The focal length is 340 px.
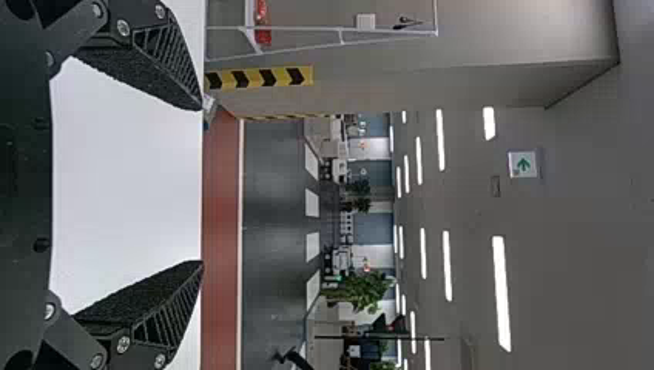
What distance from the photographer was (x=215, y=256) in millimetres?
2549

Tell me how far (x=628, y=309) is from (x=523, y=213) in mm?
1380

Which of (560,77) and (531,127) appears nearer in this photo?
(560,77)

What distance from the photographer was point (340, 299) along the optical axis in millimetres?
8377

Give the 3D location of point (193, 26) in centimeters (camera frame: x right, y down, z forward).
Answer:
(-24.8, -28.1, 59.5)

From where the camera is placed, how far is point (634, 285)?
1987 millimetres

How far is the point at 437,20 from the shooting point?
1.971 metres

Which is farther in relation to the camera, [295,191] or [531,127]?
[295,191]

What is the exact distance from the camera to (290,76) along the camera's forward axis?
88.49 inches

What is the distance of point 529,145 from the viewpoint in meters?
3.154

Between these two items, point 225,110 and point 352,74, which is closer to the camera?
point 352,74

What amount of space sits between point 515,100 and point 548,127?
0.413 metres

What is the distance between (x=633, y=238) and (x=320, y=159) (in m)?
7.144

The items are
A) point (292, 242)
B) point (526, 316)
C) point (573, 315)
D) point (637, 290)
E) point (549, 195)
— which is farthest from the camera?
point (292, 242)

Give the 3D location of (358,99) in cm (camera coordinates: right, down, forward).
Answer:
(20.8, -65.9, 262.2)

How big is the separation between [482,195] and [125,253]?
15.185 ft

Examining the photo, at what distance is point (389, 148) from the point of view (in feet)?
30.830

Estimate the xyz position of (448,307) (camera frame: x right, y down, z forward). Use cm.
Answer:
(222.1, 237.5, 638.0)

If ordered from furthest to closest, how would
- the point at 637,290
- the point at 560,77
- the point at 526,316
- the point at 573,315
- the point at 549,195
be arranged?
the point at 526,316 → the point at 549,195 → the point at 573,315 → the point at 560,77 → the point at 637,290

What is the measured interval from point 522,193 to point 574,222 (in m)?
0.842

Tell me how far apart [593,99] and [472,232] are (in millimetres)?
2906

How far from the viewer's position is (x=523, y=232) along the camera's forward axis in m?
3.325

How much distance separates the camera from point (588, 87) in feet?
7.592
